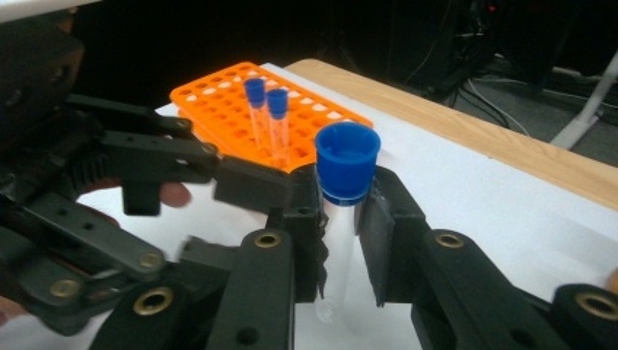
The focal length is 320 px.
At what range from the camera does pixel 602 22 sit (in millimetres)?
1466

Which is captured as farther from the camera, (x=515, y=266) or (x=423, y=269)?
(x=515, y=266)

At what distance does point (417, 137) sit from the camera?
371 mm

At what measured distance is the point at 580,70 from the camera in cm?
162.3

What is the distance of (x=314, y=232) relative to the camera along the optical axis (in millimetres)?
76

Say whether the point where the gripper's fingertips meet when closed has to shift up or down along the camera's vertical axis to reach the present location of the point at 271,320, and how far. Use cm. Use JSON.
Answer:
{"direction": "down", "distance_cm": 1.6}

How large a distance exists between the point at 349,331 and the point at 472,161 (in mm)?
224

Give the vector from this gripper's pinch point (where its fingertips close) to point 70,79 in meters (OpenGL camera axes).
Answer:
(-0.098, 0.042, -0.005)

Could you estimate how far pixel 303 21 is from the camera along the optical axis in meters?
1.42

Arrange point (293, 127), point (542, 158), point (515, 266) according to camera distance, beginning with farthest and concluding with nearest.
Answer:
point (542, 158), point (293, 127), point (515, 266)

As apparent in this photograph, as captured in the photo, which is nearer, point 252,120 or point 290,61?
point 252,120

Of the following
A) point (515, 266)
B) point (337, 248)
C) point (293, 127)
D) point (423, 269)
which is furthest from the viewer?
point (293, 127)

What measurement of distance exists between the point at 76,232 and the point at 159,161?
0.05m

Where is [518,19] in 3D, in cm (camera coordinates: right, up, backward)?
(104.7, 77.3, -156.8)

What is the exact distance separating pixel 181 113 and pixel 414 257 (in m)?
0.39

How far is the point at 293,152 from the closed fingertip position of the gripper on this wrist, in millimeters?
181

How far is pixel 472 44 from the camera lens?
62.41 inches

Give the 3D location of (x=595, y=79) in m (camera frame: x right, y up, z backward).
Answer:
(1.459, 0.483, -1.601)

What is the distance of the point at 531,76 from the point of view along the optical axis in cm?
140.3

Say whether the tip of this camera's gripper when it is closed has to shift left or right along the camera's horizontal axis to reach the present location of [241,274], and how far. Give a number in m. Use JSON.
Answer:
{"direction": "left", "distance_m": 0.022}

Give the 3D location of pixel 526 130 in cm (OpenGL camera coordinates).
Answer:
(96.3, 19.4, -138.6)

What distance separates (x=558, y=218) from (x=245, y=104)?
1.064 feet

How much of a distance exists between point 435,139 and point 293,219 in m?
0.33

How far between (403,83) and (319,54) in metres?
0.42

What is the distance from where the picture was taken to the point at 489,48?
172.9 centimetres

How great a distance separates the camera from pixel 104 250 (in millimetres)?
98
